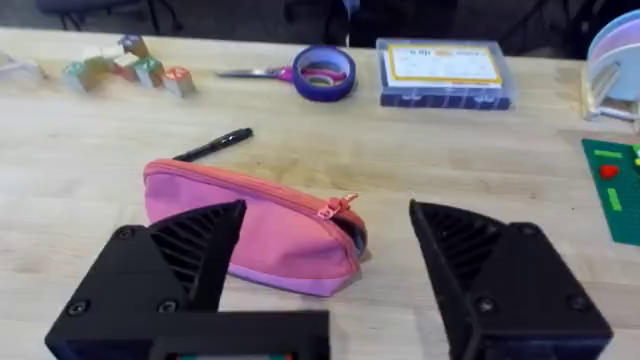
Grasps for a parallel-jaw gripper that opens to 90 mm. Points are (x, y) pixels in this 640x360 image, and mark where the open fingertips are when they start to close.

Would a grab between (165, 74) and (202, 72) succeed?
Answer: No

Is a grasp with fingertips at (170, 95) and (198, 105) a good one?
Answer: No

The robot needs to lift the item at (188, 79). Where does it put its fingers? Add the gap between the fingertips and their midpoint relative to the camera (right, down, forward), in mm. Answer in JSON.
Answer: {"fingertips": [[161, 86], [199, 84]], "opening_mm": 57, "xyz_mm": [-219, -136, 558]}

